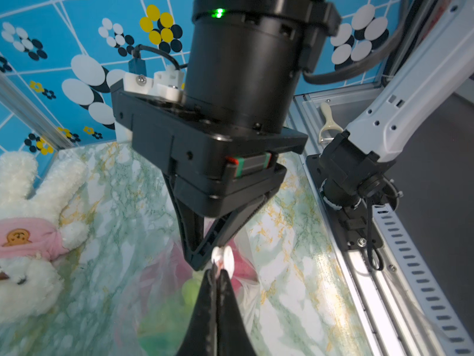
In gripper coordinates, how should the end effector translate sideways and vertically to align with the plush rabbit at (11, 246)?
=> 354 millimetres to the left and 187 millimetres down
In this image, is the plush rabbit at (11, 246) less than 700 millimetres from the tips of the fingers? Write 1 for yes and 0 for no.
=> 1
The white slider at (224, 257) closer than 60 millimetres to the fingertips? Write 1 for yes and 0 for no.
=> 1
